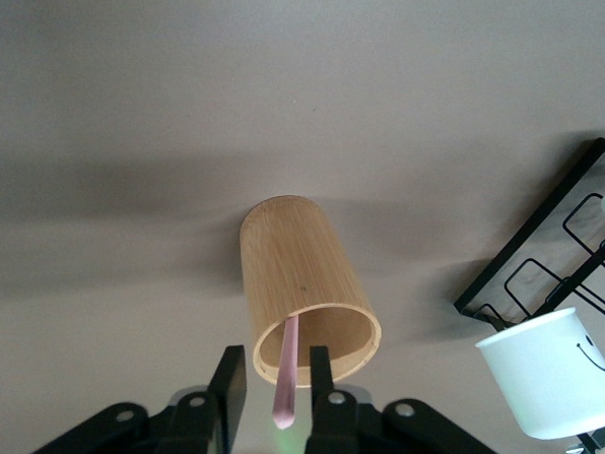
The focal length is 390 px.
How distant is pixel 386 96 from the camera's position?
0.971ft

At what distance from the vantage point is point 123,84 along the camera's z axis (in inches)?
10.07

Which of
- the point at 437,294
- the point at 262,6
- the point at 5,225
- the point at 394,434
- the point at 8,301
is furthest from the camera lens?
the point at 437,294

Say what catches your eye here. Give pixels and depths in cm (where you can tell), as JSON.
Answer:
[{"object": "black wire rack", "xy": [545, 261]}, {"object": "bamboo cup", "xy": [301, 281], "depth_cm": 24.0}, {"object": "pale-pink chopstick", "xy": [286, 378], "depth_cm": 16.6}]

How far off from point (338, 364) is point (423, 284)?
187 millimetres

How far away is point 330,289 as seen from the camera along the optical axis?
23.5 cm

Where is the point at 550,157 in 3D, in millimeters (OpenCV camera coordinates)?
(231, -64, 361)

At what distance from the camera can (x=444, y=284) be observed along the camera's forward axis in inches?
16.98

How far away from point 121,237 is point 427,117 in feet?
0.87

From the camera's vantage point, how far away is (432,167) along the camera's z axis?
0.34 m

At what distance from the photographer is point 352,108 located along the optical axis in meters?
0.30

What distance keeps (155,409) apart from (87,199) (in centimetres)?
28.3

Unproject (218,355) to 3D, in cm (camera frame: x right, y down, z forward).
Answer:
(-9.0, 13.9, 42.4)

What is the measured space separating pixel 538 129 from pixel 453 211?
3.96 inches

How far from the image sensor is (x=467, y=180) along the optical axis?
356 millimetres

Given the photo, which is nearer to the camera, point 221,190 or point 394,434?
point 394,434

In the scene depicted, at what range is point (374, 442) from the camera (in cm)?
10.6

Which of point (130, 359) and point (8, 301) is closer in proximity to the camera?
point (8, 301)
